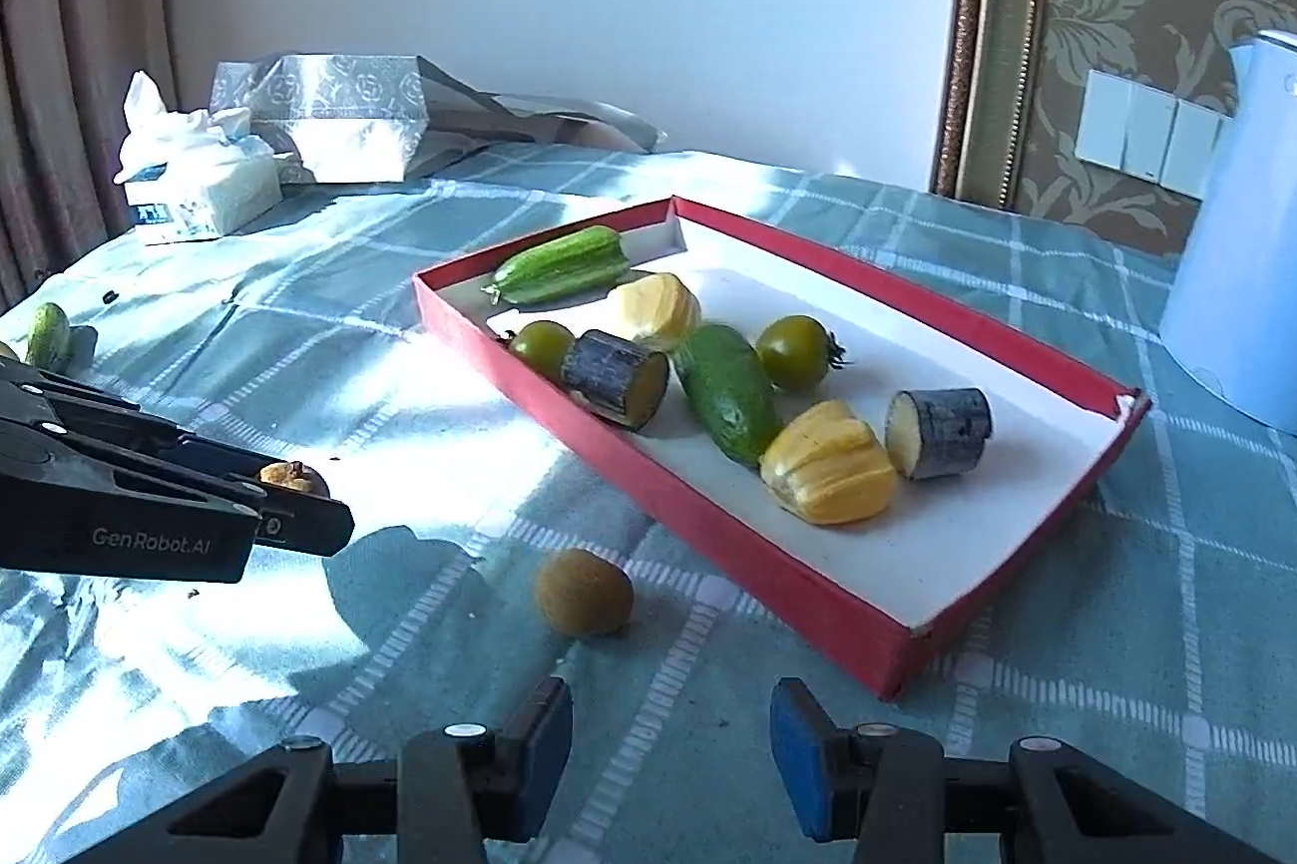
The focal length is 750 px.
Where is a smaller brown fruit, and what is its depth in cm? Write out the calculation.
Position in the image: (581, 593)
Edge pixels: (535, 593), (634, 593)
Size in pixels = 634 - 535 = 99 px
Real size ≈ 3.1 cm
Depth = focal length * real size / size in pixels = 750 * 3.1 / 99 = 23.5 cm
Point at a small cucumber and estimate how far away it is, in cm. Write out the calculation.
Position in the image: (725, 381)
Edge pixels: (696, 414), (766, 375)
Size in pixels = sqrt((766 - 696)^2 + (414 - 375)^2) = 80 px
Real size ≈ 3.2 cm
Depth = focal length * real size / size in pixels = 750 * 3.2 / 80 = 30.0 cm
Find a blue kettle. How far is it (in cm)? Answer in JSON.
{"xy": [1279, 304], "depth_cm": 31.2}
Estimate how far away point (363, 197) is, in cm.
58.1
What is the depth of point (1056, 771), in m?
0.08
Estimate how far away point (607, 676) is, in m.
0.23
